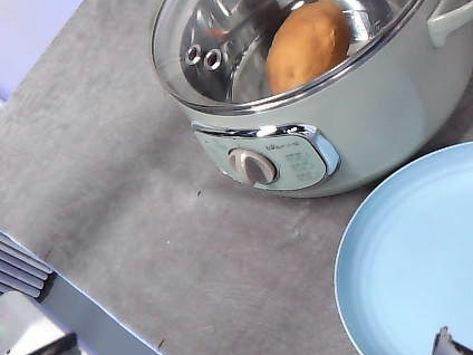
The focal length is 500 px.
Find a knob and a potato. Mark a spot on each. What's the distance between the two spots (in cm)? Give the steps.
Knob: pixel (256, 170), depth ≈ 38.6 cm
Potato: pixel (310, 41), depth ≈ 39.2 cm
Offset across the image ≈ 10.9 cm
Depth offset = 39.2 - 38.6 = 0.6 cm
Distance = √(offset across the image² + depth offset²) = √(10.9² + 0.6²) = 10.9 cm
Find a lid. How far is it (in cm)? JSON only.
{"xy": [213, 32], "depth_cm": 46.8}
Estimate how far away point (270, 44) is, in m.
0.51
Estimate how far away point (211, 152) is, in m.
0.42
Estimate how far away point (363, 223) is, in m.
0.40
